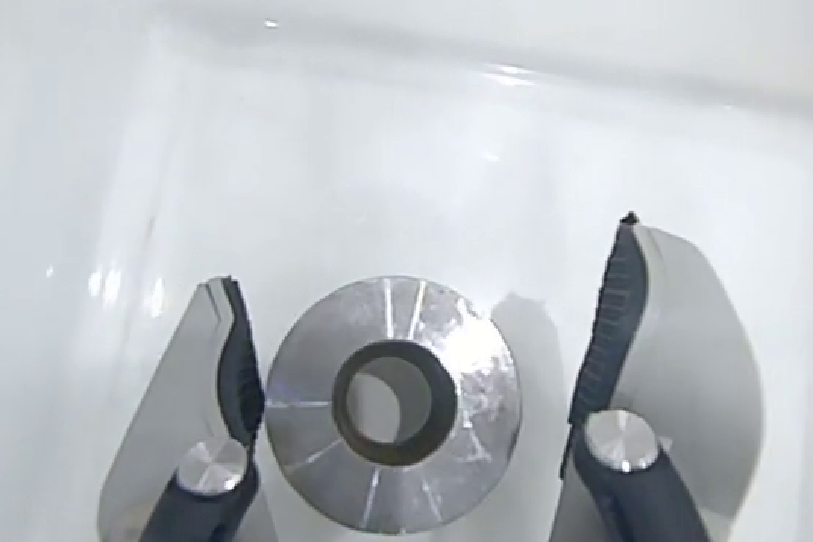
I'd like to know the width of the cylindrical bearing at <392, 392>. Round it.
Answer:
4 centimetres
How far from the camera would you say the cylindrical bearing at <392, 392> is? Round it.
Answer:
11 centimetres
